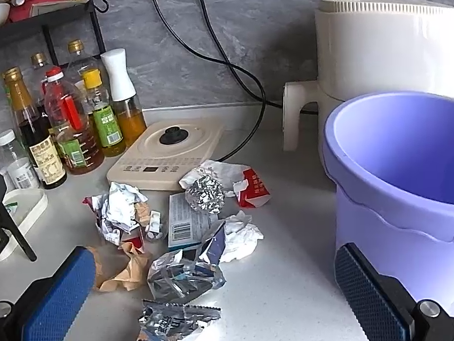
A gripper closing on the foil ball needs an opening of about 48 mm.
As for the empty purple bucket and the red-white packet, the farther away is the red-white packet.
The camera sees the foil ball at a depth of 361 mm.
The depth of the crumpled brown paper is 297 mm.
